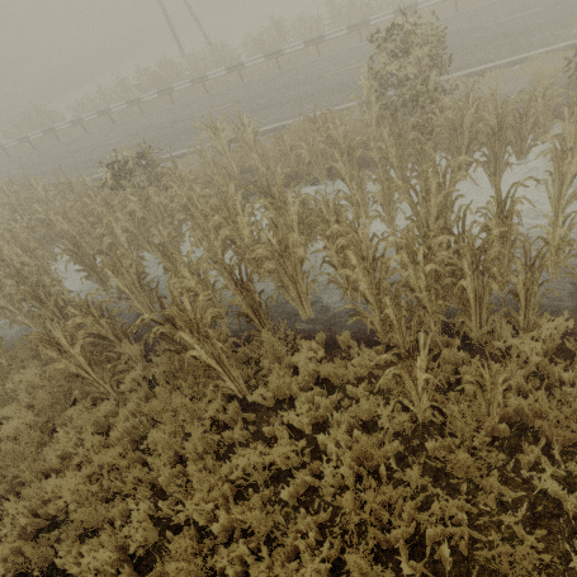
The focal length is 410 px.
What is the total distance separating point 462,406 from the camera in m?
4.29

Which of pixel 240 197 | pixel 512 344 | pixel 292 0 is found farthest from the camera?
pixel 292 0

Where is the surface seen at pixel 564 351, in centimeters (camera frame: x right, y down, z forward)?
(360, 83, 500)

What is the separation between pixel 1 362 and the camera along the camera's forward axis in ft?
29.0

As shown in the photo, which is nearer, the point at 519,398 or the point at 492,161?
the point at 519,398

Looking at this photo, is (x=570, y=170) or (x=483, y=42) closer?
(x=570, y=170)

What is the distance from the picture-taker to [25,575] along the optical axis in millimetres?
5292

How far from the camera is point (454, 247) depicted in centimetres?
556

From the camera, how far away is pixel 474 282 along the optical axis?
4.94 meters

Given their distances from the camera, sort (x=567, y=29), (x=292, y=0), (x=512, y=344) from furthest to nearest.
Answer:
(x=292, y=0) > (x=567, y=29) > (x=512, y=344)

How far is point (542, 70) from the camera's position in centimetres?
1037

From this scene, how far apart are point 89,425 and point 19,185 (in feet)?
34.1

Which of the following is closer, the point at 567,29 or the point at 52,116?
the point at 567,29

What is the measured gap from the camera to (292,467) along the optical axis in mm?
5117

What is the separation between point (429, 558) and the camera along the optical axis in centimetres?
383

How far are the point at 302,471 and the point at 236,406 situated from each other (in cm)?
163

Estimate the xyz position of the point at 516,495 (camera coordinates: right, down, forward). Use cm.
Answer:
(239, 216, 392)

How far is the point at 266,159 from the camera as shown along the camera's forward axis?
10879 millimetres

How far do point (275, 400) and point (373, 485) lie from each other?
7.53 feet

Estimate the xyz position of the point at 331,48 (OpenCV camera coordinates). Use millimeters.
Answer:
(2188, -11523, 20759)

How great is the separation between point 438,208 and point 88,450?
6901 mm
